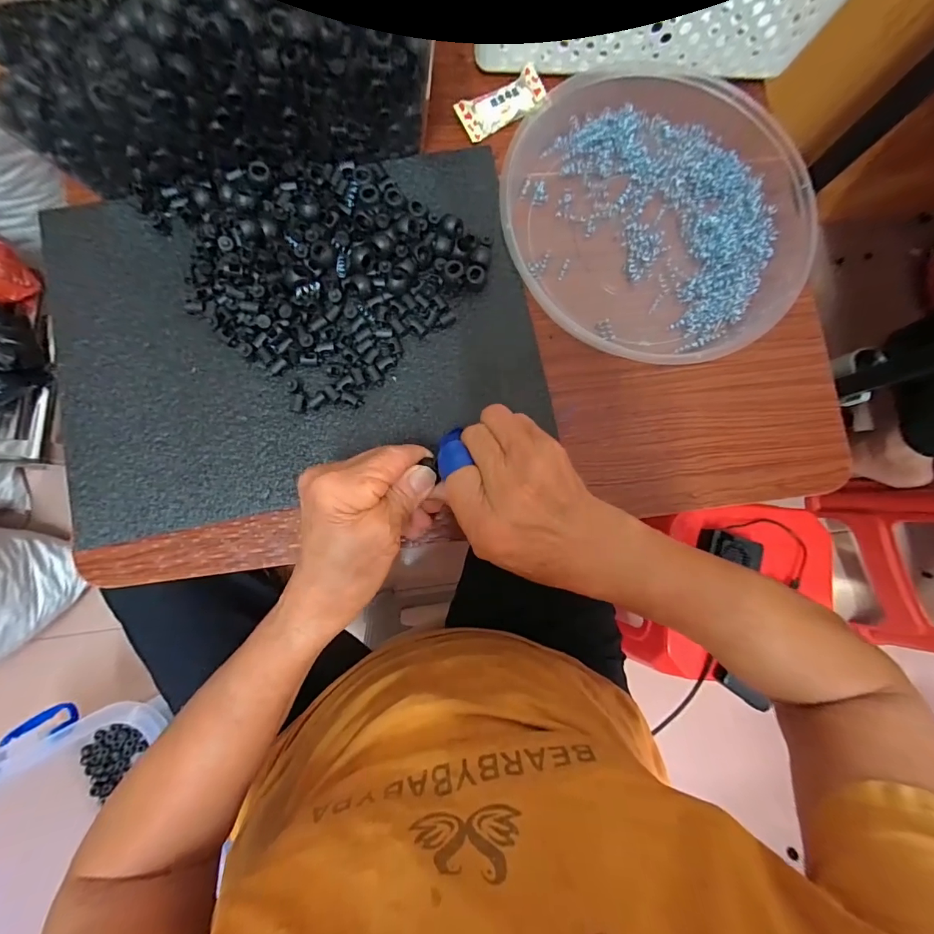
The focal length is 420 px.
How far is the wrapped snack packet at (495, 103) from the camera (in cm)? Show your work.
Edges: (461, 125), (542, 82)
Real span ≈ 7.4 cm
Span in the image = √((542 - 461)² + (125 - 82)²) = 92 px
Depth = focal length · real span / span in the image = 420 · 7.4 / 92 = 33.8 cm
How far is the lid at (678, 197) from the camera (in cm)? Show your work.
Edges: (499, 211), (816, 211)
Real span ≈ 24.3 cm
Span in the image = 816 - 499 = 317 px
Depth = focal length · real span / span in the image = 420 · 24.3 / 317 = 32.2 cm
